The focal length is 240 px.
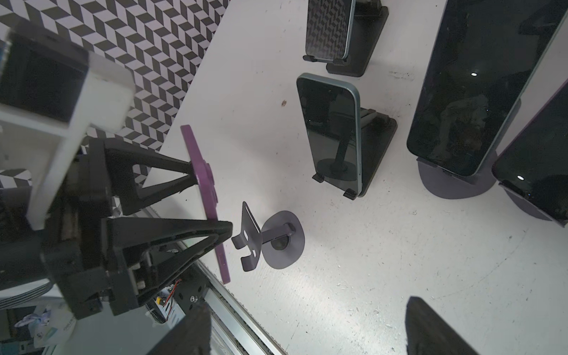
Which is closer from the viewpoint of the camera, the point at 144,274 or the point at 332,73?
the point at 144,274

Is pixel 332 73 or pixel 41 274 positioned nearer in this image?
pixel 41 274

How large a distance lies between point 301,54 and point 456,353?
476 millimetres

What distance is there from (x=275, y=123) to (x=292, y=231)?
0.193 meters

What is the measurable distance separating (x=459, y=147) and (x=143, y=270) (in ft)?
0.903

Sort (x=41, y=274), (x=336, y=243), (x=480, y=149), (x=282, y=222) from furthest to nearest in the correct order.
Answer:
(x=282, y=222)
(x=336, y=243)
(x=480, y=149)
(x=41, y=274)

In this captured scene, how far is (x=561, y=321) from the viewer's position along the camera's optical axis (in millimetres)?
199

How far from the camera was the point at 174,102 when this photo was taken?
0.643 m

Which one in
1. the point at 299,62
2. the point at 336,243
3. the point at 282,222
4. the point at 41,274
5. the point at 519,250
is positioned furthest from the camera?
the point at 299,62

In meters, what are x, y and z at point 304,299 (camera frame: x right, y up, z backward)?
(0.031, -0.166, -0.339)

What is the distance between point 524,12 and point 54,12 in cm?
67.0

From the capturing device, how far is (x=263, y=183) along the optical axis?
43.0cm

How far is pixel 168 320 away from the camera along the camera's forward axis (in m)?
0.465

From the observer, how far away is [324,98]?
0.766ft

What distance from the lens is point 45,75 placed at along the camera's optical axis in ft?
0.377

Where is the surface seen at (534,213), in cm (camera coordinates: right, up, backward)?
(25.9, -3.4, -22.7)

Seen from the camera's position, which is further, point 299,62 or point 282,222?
point 299,62

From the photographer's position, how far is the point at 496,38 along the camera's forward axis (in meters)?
0.159

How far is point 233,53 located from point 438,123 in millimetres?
500

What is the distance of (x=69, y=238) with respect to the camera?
136 mm

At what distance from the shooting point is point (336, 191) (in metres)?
0.351

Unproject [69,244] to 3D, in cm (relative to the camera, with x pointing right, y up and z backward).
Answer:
(-11.3, -3.3, -13.3)

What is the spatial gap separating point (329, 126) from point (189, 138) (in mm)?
141
